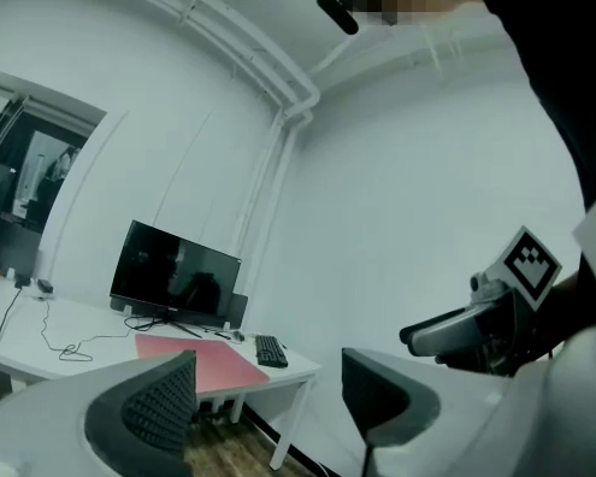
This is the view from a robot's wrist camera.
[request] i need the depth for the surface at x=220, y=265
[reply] Roughly 95.5 cm
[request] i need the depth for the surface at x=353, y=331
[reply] Roughly 94.6 cm
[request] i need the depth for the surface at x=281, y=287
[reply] Roughly 140.7 cm
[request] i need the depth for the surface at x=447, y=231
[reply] Roughly 85.9 cm
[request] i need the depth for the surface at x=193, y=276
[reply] Roughly 83.6 cm
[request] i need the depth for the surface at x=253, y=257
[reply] Roughly 133.4 cm
